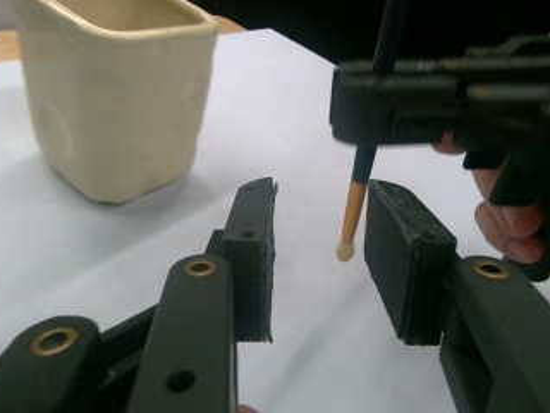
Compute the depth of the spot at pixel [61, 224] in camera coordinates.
0.215 meters

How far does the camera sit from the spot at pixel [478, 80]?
0.130 meters

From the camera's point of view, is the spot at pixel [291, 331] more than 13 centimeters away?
yes

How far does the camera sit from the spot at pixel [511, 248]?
0.177 meters

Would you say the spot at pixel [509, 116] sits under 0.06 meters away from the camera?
no

